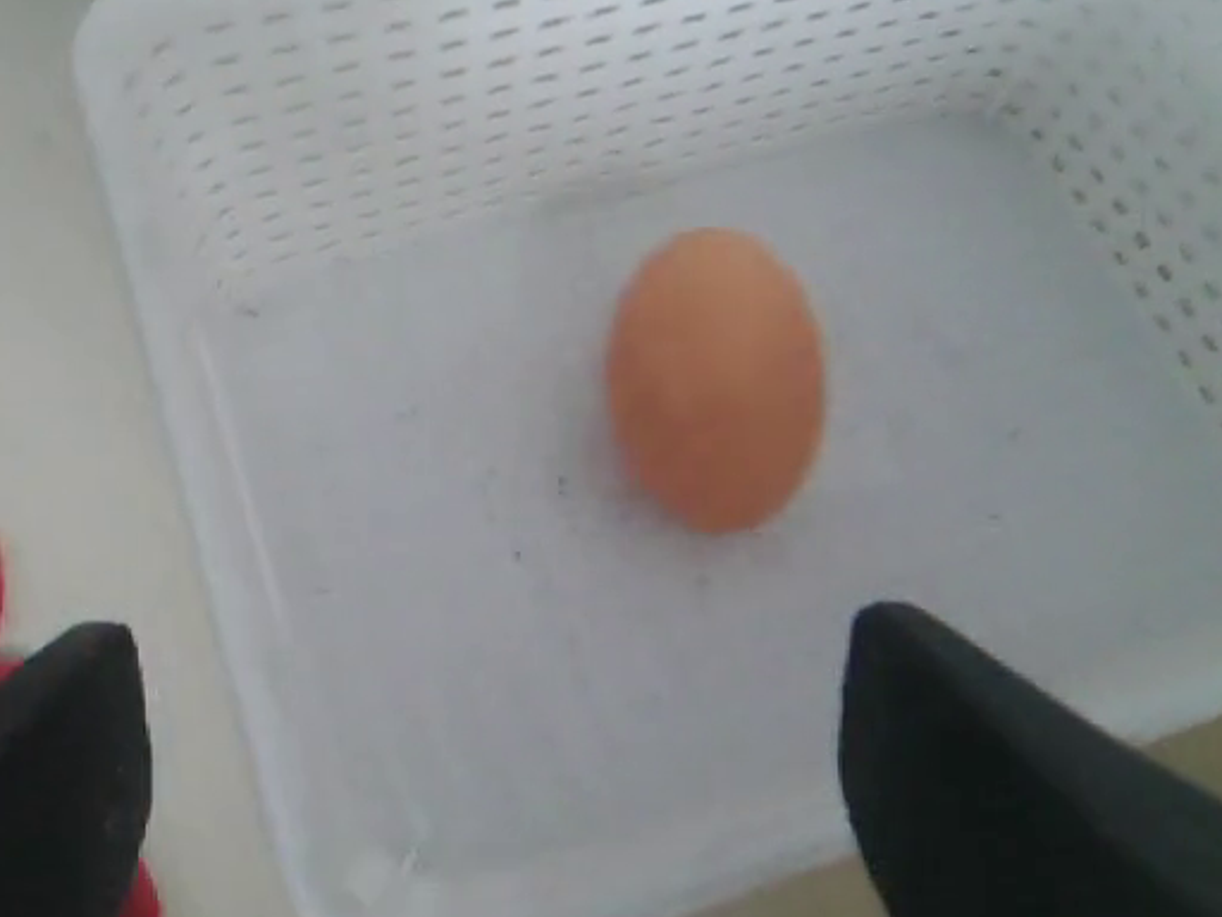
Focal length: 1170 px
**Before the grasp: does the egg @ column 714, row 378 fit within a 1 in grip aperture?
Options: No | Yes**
No

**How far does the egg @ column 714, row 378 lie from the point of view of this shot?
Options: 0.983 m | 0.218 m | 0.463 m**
0.218 m

